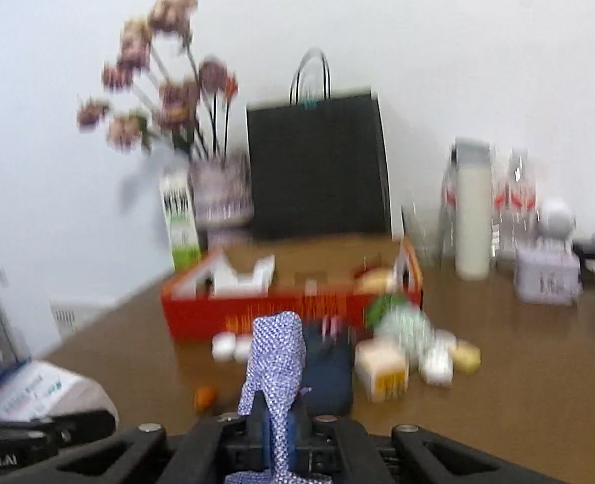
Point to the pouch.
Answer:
(276, 357)

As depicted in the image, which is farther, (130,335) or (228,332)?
(130,335)

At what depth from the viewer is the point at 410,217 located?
0.667 meters

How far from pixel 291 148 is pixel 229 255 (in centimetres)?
22.9

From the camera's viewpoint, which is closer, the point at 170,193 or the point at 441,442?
the point at 441,442

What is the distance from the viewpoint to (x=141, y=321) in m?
0.560

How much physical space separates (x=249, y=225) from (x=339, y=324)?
1.412 feet

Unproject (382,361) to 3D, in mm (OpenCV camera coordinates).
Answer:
(80, 108, 327)

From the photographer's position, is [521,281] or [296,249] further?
[296,249]

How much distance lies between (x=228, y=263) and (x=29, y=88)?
3.454ft

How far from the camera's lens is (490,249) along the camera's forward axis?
23.10 inches

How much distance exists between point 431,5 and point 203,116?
20.61 inches

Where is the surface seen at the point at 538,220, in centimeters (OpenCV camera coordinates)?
(46.6, -6.4, 62.0)

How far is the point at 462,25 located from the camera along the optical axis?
606 millimetres

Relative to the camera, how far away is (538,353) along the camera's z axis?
351mm

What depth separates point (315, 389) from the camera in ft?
1.011

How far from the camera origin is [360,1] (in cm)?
65.7

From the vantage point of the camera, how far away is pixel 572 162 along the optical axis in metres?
0.599
